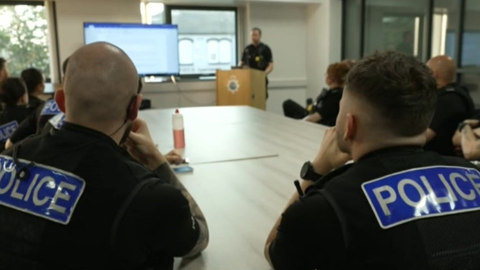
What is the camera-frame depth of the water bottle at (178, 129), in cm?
250.8
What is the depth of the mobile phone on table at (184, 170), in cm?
198.8
